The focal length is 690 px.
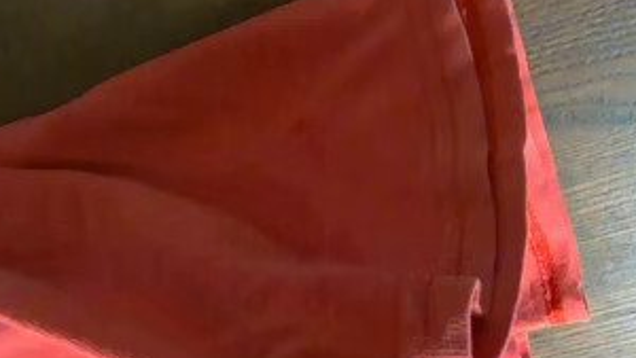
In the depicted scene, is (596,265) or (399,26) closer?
(399,26)

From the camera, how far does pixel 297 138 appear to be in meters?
0.241

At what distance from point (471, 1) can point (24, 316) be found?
19.4 cm

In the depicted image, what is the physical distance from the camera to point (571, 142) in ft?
0.791

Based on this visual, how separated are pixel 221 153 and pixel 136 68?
0.144ft

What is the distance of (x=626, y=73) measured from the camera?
23.0cm

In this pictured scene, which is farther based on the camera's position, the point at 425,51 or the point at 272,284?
the point at 272,284

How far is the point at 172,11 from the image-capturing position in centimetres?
24.8

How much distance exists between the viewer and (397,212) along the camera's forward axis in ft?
0.767

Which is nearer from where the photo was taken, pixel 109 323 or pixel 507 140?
pixel 507 140

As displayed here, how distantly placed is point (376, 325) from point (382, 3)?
10.7cm

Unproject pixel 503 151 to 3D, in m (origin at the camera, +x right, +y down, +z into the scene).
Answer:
(0.060, -0.009, 0.219)

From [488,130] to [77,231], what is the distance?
0.504 feet

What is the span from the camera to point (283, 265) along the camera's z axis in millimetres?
244

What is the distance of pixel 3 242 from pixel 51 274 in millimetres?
24

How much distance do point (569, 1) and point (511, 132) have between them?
0.049 m

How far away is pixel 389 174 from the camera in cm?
23.3

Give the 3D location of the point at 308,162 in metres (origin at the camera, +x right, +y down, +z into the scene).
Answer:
(-0.003, -0.006, 0.241)

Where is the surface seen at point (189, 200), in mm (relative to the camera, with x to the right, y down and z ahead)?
(-47, 8, 254)

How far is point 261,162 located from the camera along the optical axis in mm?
246

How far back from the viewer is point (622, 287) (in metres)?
0.257
